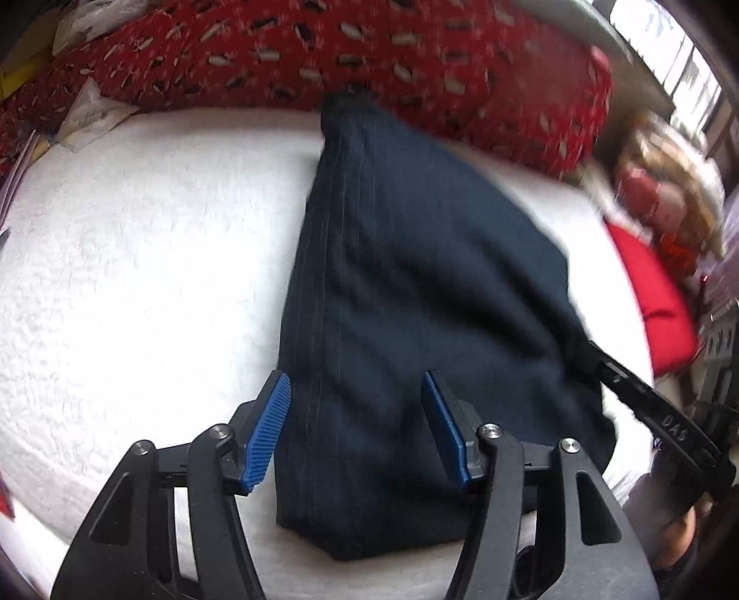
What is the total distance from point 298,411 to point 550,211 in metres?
0.421

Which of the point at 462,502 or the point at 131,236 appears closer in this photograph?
the point at 462,502

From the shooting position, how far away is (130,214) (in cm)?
19.5

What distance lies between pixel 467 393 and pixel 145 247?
0.252 m

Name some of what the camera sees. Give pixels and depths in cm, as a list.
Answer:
- white quilted bed cover [138,277]: 17.0 cm
- dark navy folded garment [414,296]: 14.6 cm

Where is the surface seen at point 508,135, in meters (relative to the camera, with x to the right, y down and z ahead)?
(0.285, -0.310, 0.405)

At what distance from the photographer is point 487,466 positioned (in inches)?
2.40

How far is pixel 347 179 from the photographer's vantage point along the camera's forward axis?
16.9cm

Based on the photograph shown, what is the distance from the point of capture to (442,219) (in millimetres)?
162

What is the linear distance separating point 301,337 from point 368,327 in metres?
0.033

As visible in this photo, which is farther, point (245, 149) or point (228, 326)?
point (245, 149)

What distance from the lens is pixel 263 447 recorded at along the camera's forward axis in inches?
3.08

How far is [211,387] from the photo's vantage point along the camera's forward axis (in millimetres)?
150

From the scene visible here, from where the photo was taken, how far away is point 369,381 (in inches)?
4.78

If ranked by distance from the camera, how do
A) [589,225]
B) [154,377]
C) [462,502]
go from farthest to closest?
[589,225]
[154,377]
[462,502]

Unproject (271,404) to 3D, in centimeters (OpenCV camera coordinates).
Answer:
(-3.0, 3.6, 9.3)

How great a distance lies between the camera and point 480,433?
7.1cm

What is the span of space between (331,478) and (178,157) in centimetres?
33.2
